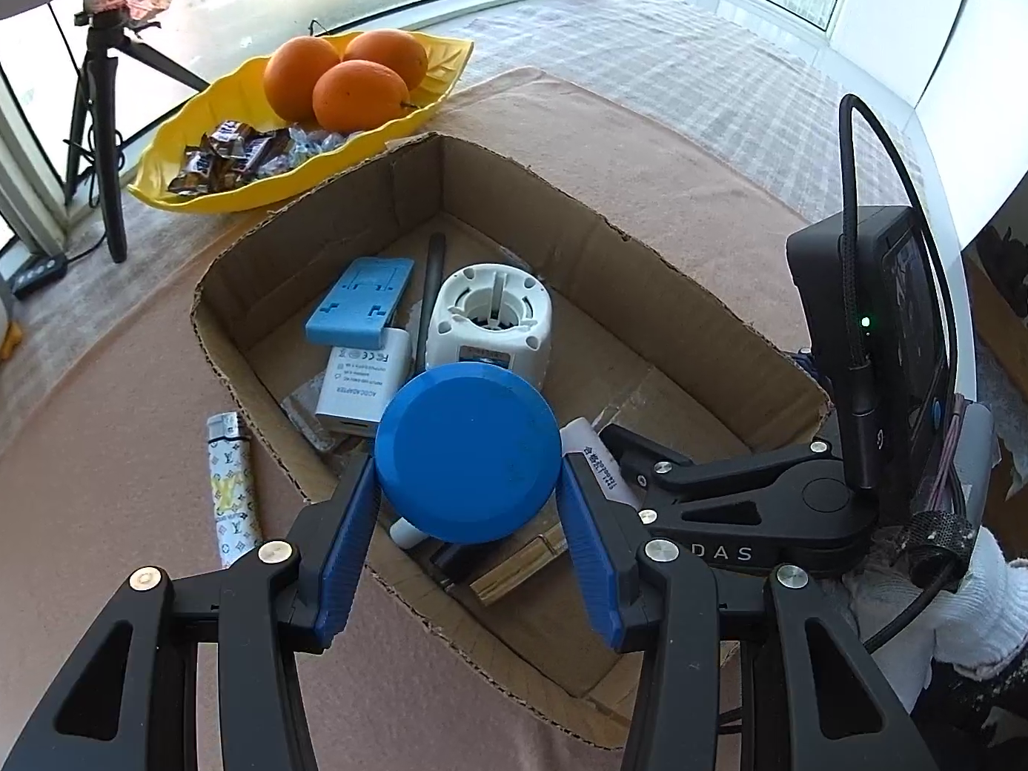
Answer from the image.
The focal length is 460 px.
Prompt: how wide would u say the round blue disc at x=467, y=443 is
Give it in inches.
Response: ~1.8 in.

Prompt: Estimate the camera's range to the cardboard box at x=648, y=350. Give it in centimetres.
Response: ~22.7 cm.

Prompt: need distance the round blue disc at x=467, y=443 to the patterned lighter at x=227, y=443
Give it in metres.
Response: ~0.148 m.

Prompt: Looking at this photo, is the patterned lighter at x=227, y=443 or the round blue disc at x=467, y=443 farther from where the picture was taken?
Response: The patterned lighter.

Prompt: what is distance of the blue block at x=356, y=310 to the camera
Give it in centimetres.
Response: ~20.8 cm.

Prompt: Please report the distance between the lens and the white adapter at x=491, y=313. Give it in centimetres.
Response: ~20.5 cm.

